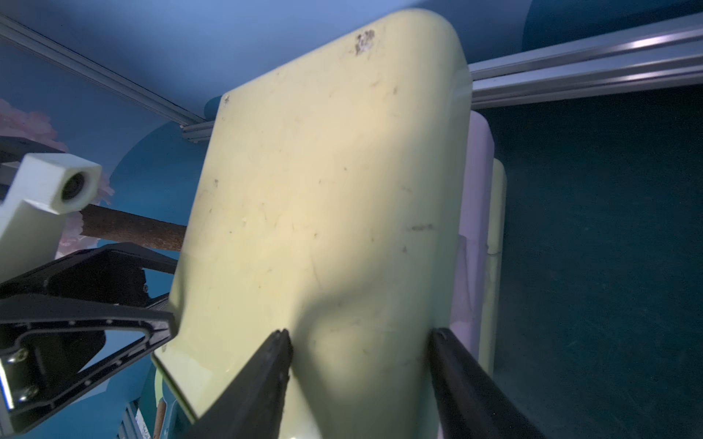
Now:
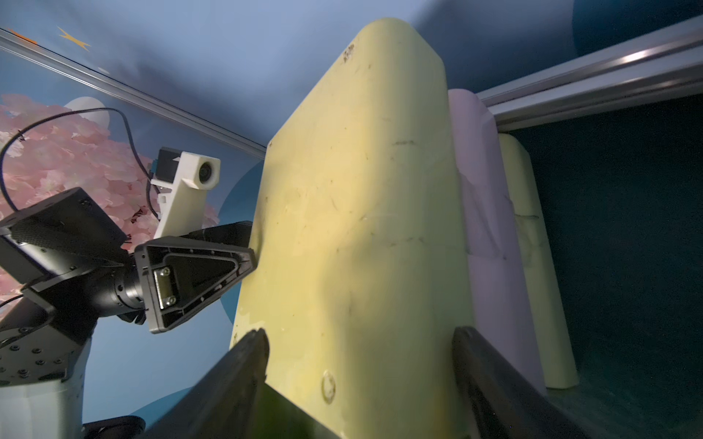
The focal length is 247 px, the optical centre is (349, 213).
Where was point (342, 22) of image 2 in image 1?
out of view
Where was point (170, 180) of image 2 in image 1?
moved
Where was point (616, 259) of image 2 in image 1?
[531, 226]
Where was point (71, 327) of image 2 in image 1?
moved
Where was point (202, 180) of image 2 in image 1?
moved
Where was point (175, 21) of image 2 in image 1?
out of view
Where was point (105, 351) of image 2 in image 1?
out of view
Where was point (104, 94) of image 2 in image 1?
out of view
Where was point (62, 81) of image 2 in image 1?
out of view
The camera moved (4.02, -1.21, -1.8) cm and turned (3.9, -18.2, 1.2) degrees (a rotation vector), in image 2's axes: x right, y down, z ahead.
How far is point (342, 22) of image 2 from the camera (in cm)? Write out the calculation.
In image 1: out of view, so can't triangulate
Depth by eye ≈ 27.0 cm
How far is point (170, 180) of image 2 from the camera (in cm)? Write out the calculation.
In image 1: it moved, so can't triangulate
Depth by eye ≈ 23.1 cm
